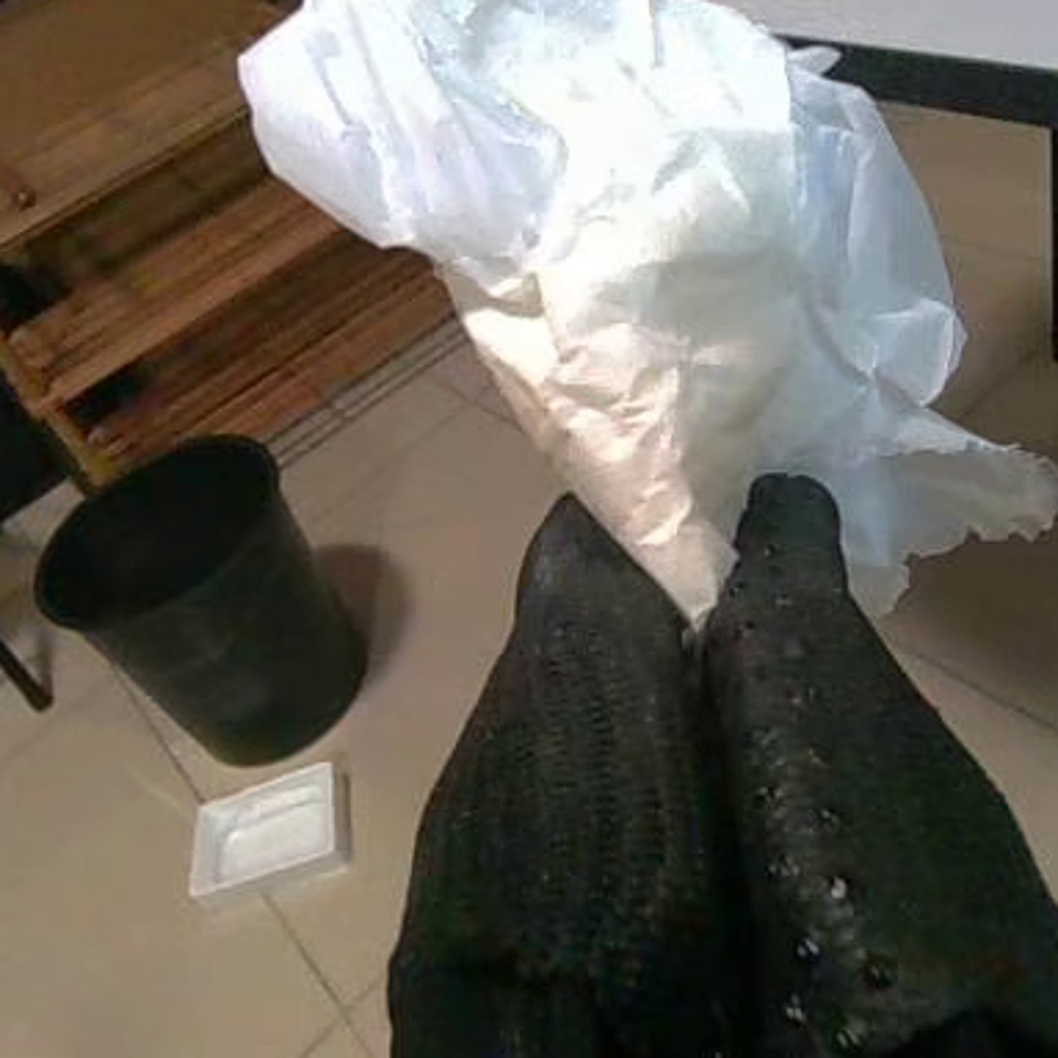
What would a ruler say the small white square dish is, lengthwise? In meters, please. Roughly is fine.

0.15

